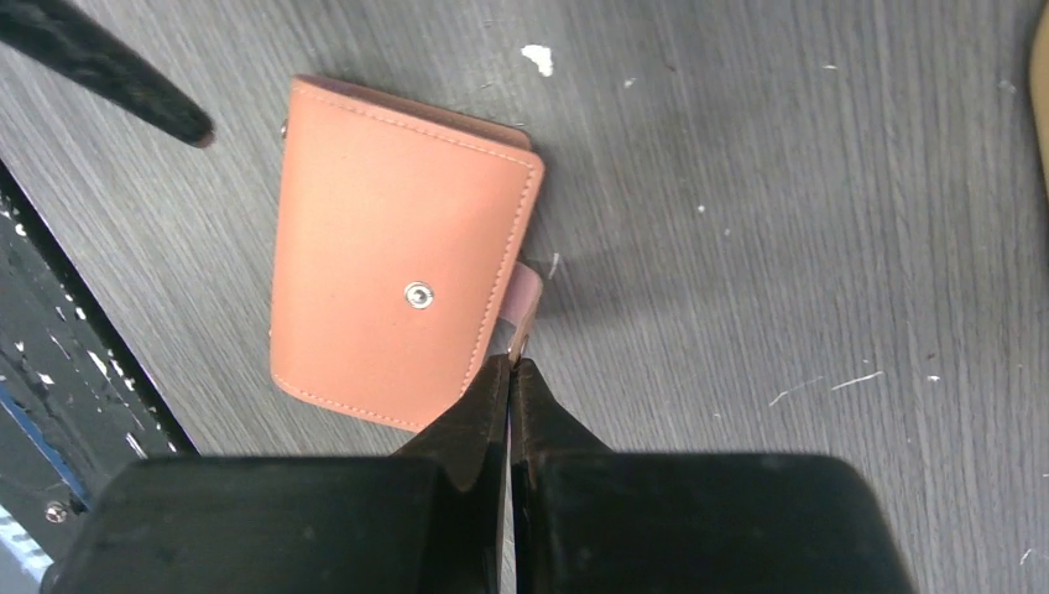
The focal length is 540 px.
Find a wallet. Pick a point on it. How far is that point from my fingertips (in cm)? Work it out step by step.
Where the fingertips would meet: at (507, 368), depth ≈ 14.9 cm
Wallet: at (410, 178), depth ≈ 15.6 cm
Forward = object depth − fingertip depth = 15.6 − 14.9 = 0.7 cm
Right of the fingertips ≈ -2.9 cm
Down from the fingertips ≈ -5.4 cm
Distance = √(forward² + right² + down²) = √(0.7² + (-2.9)² + (-5.4)²) = 6.2 cm
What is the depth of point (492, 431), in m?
0.091
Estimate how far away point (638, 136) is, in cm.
16.2
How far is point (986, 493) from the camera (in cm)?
19.9
